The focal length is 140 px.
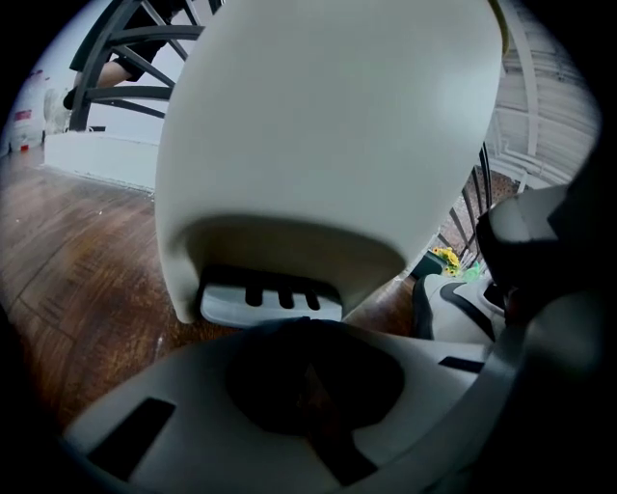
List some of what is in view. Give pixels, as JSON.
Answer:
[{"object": "grey foot pedal", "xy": [269, 304]}]

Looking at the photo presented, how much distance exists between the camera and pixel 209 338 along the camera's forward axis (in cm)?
9.0

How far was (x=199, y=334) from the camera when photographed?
8.8cm

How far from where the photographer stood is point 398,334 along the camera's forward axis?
0.18 m

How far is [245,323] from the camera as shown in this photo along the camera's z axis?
0.10 metres
